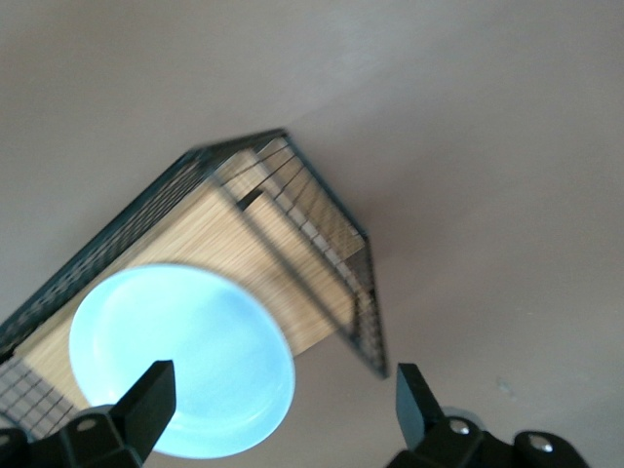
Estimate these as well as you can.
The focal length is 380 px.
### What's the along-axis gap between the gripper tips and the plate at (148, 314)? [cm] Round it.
Approximately 14 cm.

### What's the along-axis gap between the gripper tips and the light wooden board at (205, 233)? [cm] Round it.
Approximately 13 cm.

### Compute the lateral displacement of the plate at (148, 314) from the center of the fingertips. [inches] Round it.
Roughly 5 in to the left.

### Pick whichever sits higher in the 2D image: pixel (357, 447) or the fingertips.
The fingertips are higher in the 2D image.

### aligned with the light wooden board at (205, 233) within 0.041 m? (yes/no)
no

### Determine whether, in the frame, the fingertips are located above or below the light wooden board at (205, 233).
In the frame, the fingertips are below the light wooden board at (205, 233).

